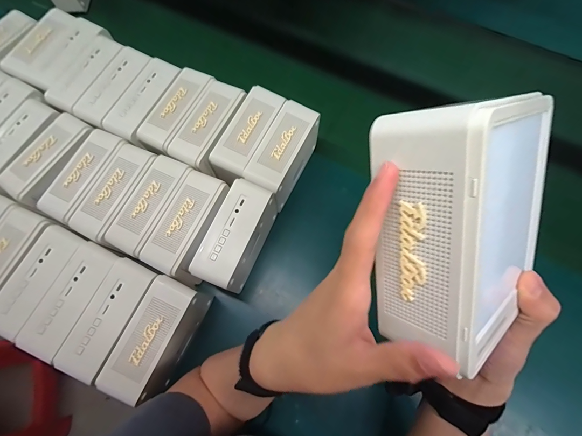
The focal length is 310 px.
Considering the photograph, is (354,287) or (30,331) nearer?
(354,287)

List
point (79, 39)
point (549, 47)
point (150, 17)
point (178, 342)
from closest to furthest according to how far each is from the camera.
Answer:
point (178, 342) → point (79, 39) → point (549, 47) → point (150, 17)

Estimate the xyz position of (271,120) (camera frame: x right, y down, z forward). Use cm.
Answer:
(-2.8, -13.8, 43.8)

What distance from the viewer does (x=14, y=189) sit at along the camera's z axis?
41.1 centimetres

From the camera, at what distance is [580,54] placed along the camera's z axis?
2.217 feet

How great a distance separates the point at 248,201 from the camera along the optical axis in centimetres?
40.3

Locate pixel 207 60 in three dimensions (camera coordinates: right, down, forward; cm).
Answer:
(-23.5, -44.3, 86.9)

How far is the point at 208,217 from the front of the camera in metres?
0.399

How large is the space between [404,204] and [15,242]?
0.471 metres

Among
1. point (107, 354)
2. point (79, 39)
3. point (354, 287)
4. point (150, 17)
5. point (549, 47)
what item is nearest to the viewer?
point (354, 287)

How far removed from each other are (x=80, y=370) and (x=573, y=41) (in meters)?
1.061

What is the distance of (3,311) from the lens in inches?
14.45

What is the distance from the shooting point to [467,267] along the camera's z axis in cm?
14.2

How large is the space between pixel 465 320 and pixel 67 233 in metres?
0.447

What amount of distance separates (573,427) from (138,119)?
0.717 meters

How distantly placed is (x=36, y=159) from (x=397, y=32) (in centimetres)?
79.2

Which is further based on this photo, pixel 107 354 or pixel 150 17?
pixel 150 17

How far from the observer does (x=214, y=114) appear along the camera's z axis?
0.442 m

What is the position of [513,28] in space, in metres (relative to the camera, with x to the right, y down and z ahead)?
(0.504, -0.431, 0.704)

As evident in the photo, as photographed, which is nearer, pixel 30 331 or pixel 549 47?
pixel 30 331

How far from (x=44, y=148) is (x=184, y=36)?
57.2 cm

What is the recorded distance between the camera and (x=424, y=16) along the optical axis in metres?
0.731

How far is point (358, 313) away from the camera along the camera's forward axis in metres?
0.173
